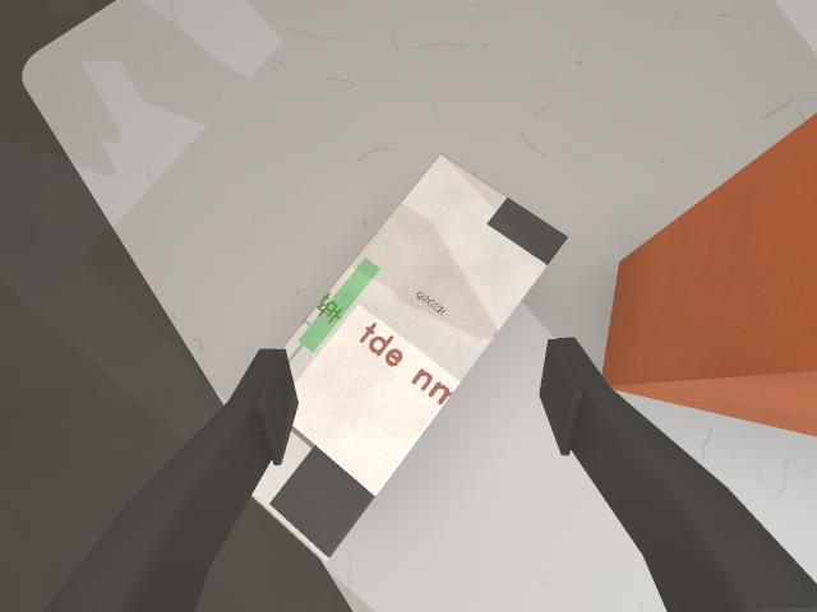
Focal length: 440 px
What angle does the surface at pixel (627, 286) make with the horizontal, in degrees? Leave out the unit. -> 90
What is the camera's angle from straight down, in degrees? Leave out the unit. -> 12
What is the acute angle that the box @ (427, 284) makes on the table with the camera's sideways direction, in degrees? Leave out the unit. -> 52
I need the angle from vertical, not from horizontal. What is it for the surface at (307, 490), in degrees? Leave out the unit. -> 90
